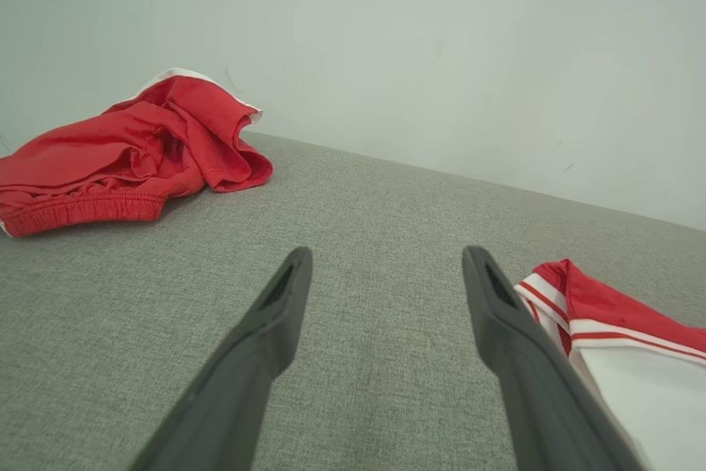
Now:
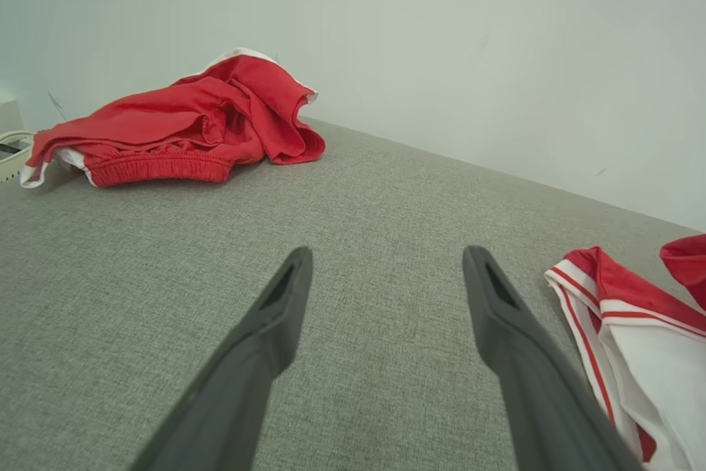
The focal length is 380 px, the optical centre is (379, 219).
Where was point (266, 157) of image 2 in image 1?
[207, 186]
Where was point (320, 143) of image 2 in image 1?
[267, 166]
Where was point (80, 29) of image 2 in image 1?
[14, 55]
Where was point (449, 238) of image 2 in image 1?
[408, 261]
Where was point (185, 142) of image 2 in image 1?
[110, 179]
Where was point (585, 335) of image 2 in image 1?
hidden
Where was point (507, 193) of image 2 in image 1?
[470, 202]
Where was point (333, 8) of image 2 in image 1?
[280, 18]
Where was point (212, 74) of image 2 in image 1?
[146, 98]
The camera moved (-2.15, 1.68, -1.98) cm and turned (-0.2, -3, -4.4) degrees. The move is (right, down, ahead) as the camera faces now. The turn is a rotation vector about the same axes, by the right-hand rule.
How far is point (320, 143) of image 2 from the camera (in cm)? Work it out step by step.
Same point in image 1: (267, 166)
Lens distortion: small
With the camera's turn undone = (267, 166) rotated by (0.2, 3, 4.4) degrees = (293, 158)
Disparity in x = 293 - 320 = -27 px
Pixels from centre = 293 - 379 = -86 px
Depth = (focal length * move right - pixels from centre * move ahead) / disparity = (380 * (-2.15) - (-86) * (-1.98)) / (-27) = (-817 - 170.28) / (-27) = -987.28 / (-27) = 36.6 cm
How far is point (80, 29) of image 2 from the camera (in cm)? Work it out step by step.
Same point in image 1: (14, 55)
Lens distortion: too large to triangulate
Estimated depth ≈ 63.4 cm
